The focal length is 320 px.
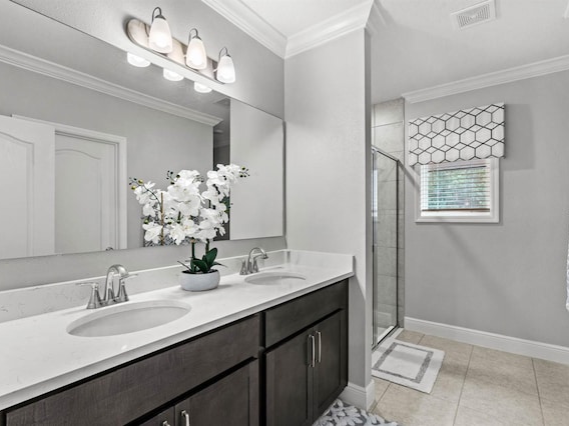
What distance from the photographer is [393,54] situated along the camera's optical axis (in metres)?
2.54

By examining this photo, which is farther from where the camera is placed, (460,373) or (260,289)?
(460,373)

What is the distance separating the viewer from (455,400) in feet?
6.88

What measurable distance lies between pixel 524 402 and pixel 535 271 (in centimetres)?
114

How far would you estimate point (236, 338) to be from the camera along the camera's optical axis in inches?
47.5

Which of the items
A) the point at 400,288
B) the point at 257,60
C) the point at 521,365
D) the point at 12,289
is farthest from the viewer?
the point at 400,288

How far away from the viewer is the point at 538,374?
2.44 m

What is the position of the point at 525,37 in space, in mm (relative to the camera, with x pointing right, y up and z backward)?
(1728, 1261, -2290)

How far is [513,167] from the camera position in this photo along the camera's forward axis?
2811 millimetres

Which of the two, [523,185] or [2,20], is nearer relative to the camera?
[2,20]

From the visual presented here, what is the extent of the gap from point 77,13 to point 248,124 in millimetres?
1035

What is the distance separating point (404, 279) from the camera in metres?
3.35

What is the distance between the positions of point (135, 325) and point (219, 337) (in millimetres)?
420

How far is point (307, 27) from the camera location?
7.10 feet

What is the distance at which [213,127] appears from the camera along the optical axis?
1.88 meters

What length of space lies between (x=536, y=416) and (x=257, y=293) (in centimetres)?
193

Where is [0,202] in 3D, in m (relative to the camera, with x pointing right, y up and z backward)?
(-1.00, 0.04, -1.11)

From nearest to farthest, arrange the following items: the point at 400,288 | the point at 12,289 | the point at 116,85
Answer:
1. the point at 12,289
2. the point at 116,85
3. the point at 400,288

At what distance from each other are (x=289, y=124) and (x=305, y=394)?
5.79ft

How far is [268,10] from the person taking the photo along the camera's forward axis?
1.99 m

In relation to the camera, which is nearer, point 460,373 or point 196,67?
point 196,67

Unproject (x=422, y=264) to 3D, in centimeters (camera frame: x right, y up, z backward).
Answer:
(141, -53, -325)

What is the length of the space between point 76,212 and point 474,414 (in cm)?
247
